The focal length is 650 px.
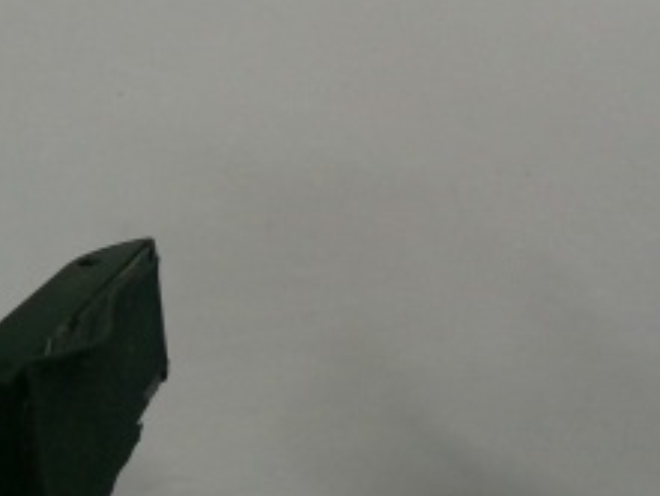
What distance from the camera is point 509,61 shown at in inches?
8.14

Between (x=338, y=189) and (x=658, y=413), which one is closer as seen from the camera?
(x=658, y=413)

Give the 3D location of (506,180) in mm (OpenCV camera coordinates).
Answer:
(49, -19, 177)

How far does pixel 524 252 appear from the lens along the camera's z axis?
16.4cm

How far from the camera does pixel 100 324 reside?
0.078 metres

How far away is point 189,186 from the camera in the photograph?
169 mm

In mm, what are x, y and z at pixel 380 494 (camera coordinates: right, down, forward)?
(10, 48, 128)

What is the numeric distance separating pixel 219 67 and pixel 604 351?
13.3 cm

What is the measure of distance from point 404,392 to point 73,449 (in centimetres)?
8.1

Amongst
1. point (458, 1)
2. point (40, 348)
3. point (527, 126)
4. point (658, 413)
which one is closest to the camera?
point (40, 348)

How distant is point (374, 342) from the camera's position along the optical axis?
14.7cm

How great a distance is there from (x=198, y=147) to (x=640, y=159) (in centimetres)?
12.7

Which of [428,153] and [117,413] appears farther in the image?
[428,153]

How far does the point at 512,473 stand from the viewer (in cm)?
13.2

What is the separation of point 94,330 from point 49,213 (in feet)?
0.312

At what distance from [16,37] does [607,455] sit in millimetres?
195

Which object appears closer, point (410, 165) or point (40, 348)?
point (40, 348)

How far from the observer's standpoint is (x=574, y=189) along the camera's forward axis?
17.8 centimetres

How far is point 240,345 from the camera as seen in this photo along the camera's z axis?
14.4 cm

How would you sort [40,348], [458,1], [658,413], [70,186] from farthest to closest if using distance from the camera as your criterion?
[458,1]
[70,186]
[658,413]
[40,348]

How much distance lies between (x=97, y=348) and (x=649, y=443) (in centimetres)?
11.8

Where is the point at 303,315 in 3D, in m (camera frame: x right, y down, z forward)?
(-0.006, 0.015, 0.149)

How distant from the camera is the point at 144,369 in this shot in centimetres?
9.3
